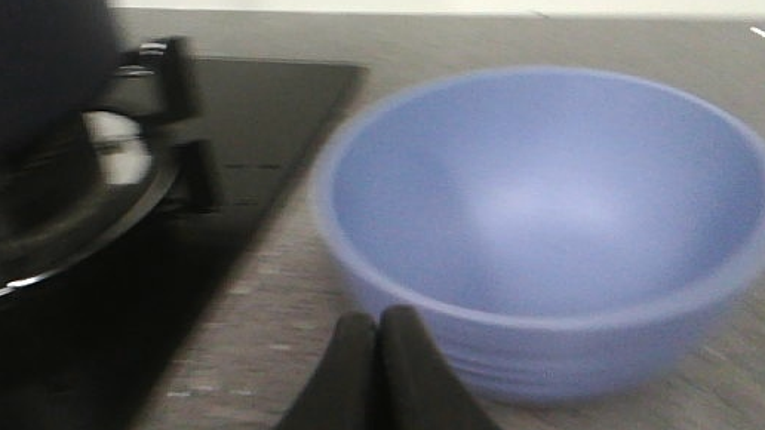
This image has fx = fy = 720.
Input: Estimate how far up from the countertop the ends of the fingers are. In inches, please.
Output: 4.6
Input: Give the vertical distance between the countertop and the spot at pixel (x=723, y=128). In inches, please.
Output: 2.7
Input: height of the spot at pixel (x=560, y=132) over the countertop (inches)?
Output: 1.9
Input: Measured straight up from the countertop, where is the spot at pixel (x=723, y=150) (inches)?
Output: 2.4
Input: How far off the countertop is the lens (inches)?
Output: 8.2
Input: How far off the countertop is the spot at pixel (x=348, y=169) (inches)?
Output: 2.5
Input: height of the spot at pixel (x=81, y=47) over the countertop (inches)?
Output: 3.6
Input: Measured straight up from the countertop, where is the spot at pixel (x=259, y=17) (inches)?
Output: 0.0
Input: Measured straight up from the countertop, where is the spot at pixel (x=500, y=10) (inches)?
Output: 0.0
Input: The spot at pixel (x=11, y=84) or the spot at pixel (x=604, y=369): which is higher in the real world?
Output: spot at pixel (x=11, y=84)
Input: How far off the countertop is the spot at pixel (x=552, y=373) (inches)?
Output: 2.1
